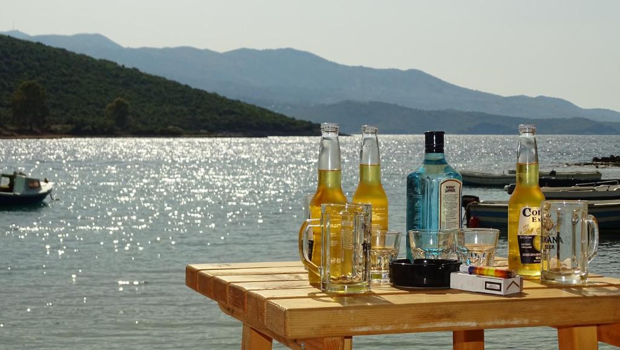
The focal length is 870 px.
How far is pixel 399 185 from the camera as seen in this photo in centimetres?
5316

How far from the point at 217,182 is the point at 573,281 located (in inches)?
2148

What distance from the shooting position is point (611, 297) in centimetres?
245

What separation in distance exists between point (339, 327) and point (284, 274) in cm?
66

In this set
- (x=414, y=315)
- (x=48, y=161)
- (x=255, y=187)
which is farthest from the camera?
(x=48, y=161)

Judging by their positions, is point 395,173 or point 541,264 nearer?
point 541,264

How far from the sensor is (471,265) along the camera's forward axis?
2.44 m

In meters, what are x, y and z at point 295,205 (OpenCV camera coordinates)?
(-0.66, 1.38, 39.06)

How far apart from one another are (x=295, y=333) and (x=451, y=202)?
81cm

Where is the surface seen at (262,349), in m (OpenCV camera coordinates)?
(-0.17, 0.63, 3.17)

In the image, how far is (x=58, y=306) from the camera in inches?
550

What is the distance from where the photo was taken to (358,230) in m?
2.36

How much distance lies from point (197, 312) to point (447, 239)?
34.4ft

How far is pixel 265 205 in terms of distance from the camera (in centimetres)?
3919

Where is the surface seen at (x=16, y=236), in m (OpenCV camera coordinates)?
(-8.90, 1.87, 26.53)

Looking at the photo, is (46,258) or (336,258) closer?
(336,258)

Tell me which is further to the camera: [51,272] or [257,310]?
[51,272]

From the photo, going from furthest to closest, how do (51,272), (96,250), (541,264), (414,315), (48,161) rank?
1. (48,161)
2. (96,250)
3. (51,272)
4. (541,264)
5. (414,315)

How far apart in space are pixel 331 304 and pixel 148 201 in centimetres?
4084

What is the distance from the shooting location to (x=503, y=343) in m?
10.2

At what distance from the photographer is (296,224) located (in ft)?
102

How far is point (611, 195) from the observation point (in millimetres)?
28625

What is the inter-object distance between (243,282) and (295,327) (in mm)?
500
